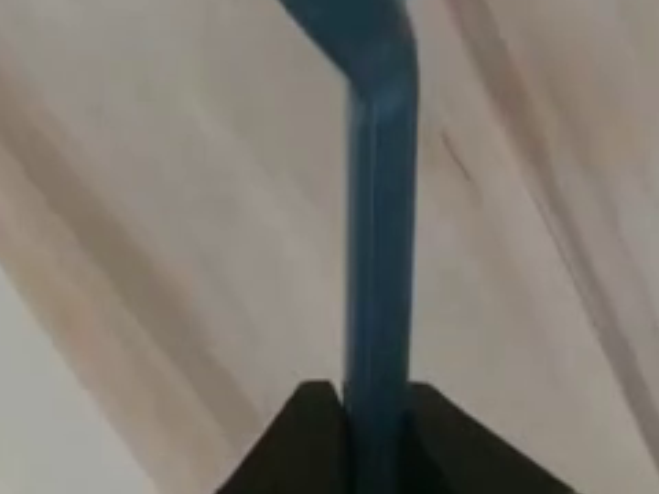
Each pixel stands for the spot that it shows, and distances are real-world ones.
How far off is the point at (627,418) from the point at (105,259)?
about 10.6 cm
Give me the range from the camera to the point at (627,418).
about 17.6 cm
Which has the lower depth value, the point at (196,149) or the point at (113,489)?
the point at (196,149)
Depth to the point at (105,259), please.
about 16.4 cm
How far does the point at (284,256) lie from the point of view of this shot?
about 16.4 cm
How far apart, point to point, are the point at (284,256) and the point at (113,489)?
about 6.4 cm
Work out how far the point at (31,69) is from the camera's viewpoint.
about 15.1 cm
